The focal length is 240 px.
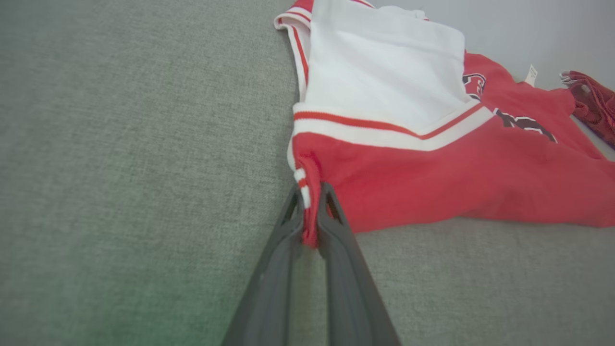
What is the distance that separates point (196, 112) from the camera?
12.1 cm

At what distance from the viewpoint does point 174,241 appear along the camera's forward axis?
0.09m

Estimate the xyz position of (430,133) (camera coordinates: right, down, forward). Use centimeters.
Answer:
(8.2, -3.4, 15.6)

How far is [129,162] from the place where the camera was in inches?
3.94

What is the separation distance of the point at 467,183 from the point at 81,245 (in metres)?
0.19

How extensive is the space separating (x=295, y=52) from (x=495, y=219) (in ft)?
0.60

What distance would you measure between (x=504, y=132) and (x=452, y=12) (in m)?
0.48

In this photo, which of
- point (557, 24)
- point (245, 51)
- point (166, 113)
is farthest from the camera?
point (557, 24)

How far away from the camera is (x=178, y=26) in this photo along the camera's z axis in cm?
15.0

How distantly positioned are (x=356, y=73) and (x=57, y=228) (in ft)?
0.58

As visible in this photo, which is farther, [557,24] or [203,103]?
[557,24]

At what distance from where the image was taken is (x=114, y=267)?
84mm

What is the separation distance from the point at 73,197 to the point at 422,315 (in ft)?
0.53

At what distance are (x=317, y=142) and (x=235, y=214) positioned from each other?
50 mm

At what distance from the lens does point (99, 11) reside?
5.39 inches

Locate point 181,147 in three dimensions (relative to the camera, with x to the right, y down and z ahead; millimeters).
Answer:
(-60, -17, 110)

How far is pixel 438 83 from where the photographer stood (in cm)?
17.4

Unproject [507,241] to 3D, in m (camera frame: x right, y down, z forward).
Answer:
(0.133, 0.039, 0.151)

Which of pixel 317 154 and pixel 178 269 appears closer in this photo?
pixel 178 269

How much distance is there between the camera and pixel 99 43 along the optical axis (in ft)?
0.41

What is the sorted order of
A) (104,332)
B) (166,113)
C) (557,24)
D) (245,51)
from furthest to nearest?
(557,24), (245,51), (166,113), (104,332)

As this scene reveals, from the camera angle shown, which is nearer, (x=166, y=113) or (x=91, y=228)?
(x=91, y=228)

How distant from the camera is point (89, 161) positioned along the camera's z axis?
95mm
